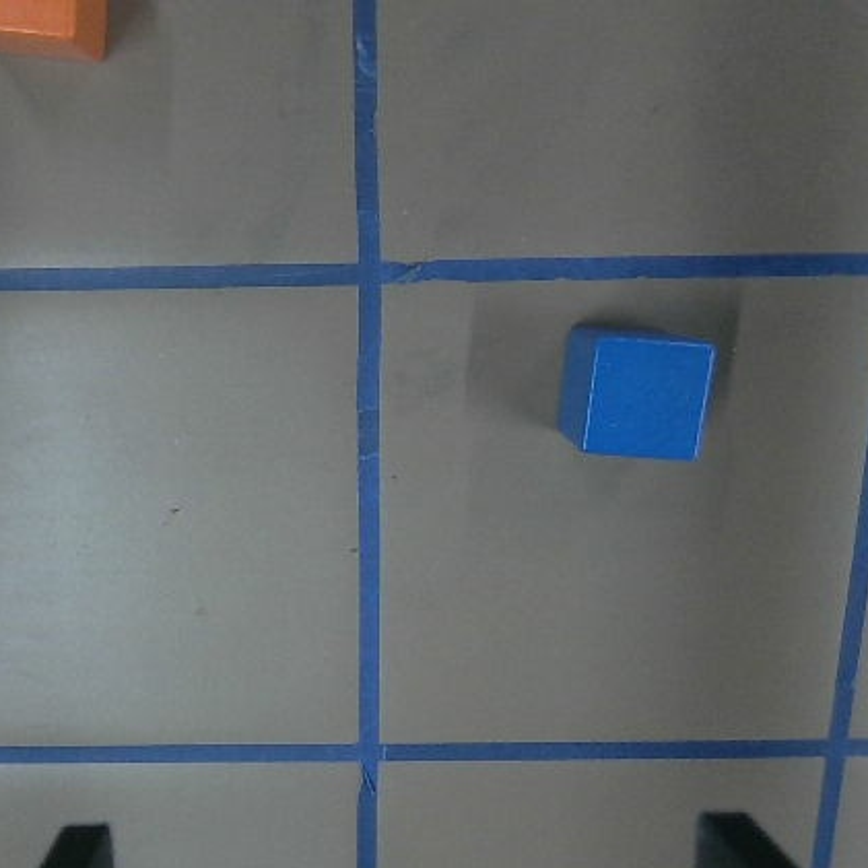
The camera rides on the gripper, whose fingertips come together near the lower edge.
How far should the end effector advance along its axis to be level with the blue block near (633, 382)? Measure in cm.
Close to 24.4 centimeters.
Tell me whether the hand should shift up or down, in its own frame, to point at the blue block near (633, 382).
It's up in the gripper's frame.
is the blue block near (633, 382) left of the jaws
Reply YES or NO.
NO
